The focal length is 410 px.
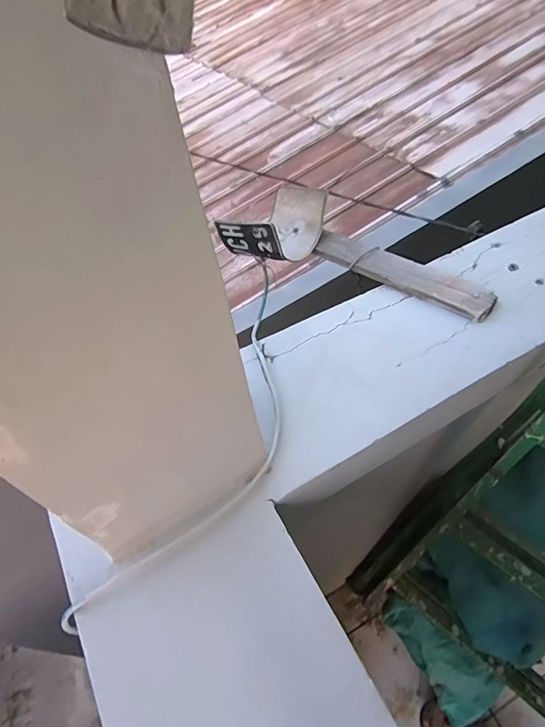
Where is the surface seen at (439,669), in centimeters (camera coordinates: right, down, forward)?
(39.8, 73.1, 98.3)

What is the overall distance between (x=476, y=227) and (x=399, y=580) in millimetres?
1047

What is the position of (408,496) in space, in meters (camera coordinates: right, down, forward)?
(0.290, 0.285, 0.879)

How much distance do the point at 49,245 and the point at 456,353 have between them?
0.51 m

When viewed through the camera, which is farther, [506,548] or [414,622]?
[414,622]

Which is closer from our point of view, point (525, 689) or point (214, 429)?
point (214, 429)

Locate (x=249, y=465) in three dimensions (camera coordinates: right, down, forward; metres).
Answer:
(-0.025, 0.113, 0.456)

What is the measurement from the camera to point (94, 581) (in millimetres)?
422

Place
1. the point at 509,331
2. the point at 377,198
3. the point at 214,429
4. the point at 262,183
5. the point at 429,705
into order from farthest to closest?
1. the point at 262,183
2. the point at 377,198
3. the point at 429,705
4. the point at 509,331
5. the point at 214,429

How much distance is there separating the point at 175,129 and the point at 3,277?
11.4cm

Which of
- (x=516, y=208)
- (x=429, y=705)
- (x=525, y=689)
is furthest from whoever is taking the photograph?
(x=516, y=208)

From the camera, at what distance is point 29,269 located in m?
0.21

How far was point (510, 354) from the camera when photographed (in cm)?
55.6

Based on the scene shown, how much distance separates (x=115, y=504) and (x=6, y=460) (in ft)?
0.42

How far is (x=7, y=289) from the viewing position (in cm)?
21.0

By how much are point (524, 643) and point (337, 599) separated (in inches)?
20.72

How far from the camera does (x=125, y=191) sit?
212 mm

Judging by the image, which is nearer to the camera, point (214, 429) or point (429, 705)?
point (214, 429)

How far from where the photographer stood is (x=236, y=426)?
0.41 metres

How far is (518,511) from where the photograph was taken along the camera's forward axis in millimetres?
946

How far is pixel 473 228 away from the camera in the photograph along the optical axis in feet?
4.25

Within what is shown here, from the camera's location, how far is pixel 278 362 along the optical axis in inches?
22.62

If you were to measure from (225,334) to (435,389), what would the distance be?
13.07 inches
